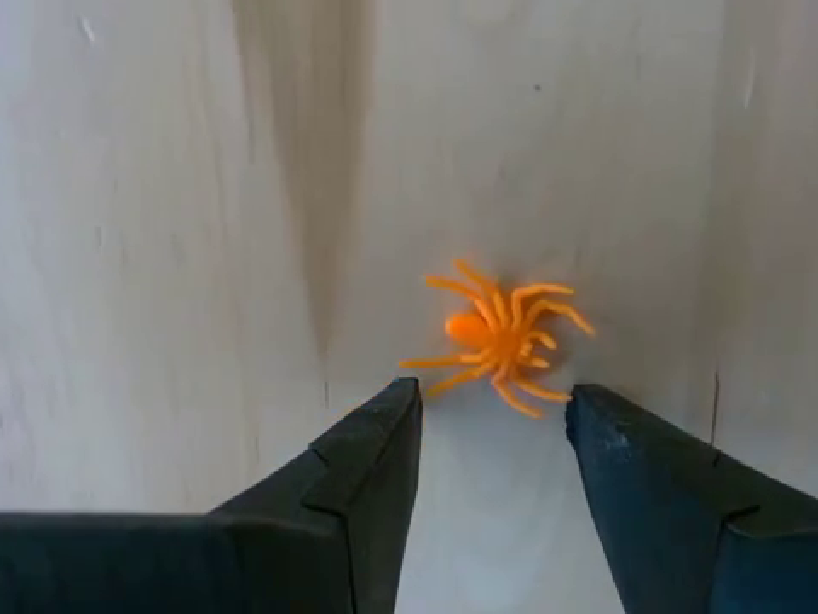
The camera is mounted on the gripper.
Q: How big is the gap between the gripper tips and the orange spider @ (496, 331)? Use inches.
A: 0.8 in.
